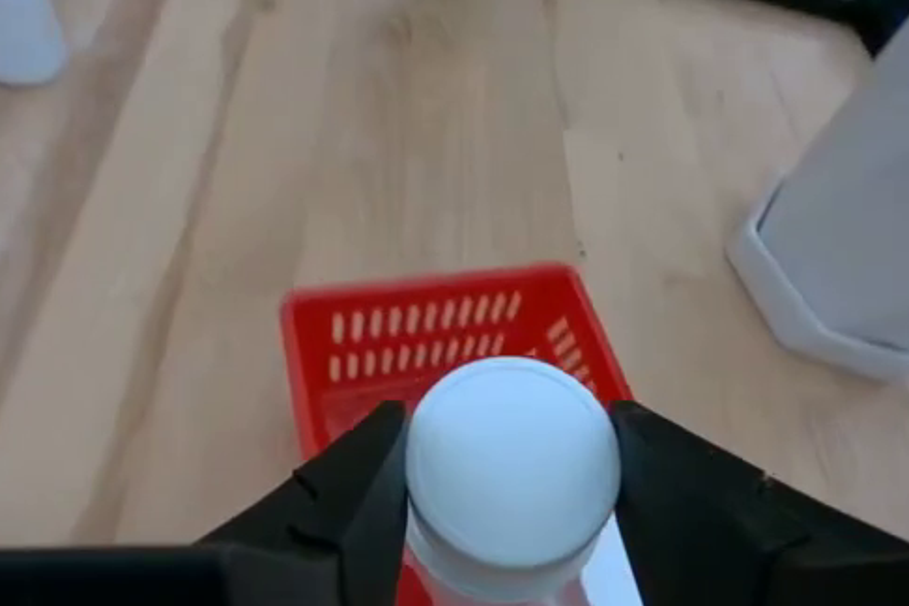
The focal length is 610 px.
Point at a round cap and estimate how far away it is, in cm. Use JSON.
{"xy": [511, 442], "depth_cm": 9.8}
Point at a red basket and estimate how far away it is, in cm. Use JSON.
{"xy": [378, 335], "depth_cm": 22.6}
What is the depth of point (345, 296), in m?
0.207
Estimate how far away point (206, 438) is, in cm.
22.5
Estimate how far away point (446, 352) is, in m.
0.245
